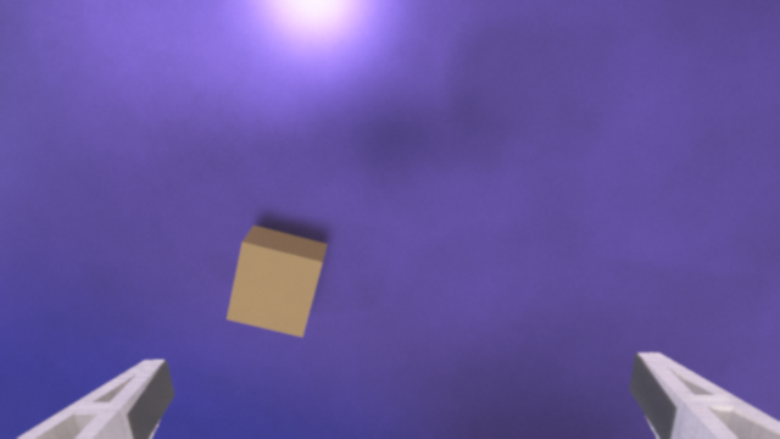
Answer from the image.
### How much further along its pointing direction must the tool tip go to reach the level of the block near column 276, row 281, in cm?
8.3 centimetres from the fingertips.

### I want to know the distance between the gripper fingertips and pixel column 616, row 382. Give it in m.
Something like 0.170 metres.

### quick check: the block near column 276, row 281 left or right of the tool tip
Left, as far as I can tell.

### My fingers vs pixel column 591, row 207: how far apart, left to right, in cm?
For pixel column 591, row 207: 8.0 centimetres right.

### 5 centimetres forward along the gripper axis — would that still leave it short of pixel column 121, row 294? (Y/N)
Y

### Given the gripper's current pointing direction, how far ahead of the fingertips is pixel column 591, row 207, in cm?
10.4 centimetres from the fingertips.

